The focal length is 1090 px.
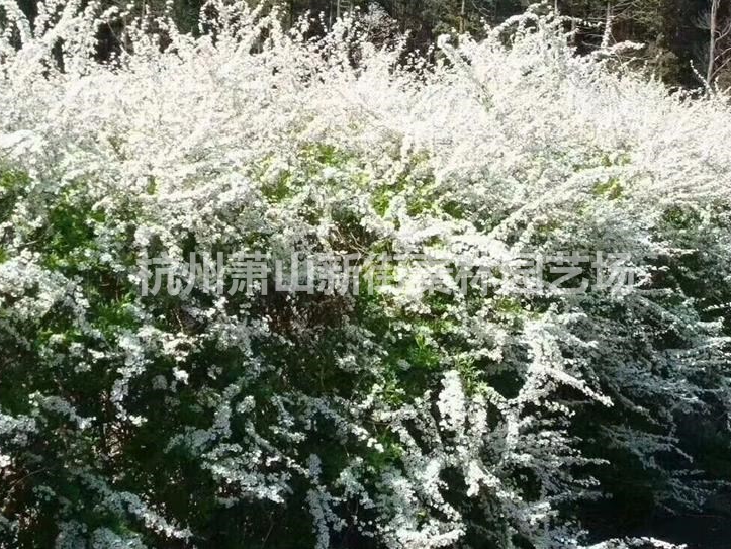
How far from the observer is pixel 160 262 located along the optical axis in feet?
9.67

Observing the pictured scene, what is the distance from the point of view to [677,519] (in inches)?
212

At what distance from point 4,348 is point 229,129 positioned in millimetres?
1144

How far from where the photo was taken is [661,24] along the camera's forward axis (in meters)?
32.9

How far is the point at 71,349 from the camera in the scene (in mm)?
2647

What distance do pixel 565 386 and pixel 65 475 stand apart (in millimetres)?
2609

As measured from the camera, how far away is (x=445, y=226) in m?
3.78

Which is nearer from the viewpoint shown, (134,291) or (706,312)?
(134,291)

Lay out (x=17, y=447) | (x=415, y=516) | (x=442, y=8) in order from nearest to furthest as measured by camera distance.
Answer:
(x=17, y=447)
(x=415, y=516)
(x=442, y=8)

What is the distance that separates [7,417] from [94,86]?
1.41 m

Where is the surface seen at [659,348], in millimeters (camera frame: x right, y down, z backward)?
(1459, 366, -5356)

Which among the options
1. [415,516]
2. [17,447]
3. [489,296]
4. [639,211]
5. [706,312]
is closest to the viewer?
[17,447]

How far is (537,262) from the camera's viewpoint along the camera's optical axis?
159 inches

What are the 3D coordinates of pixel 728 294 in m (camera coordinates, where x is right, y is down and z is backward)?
(2.25, 0.13, -6.69)

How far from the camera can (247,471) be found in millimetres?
2971

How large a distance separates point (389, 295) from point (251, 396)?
0.82 meters

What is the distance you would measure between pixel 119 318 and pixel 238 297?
51 centimetres

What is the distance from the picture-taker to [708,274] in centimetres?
631

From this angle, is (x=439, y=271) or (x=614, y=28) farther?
(x=614, y=28)

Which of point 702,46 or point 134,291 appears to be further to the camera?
point 702,46

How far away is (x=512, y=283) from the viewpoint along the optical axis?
382cm

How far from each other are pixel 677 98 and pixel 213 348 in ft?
25.9

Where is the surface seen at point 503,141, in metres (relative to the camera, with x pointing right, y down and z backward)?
(0.57, -0.55, -4.46)
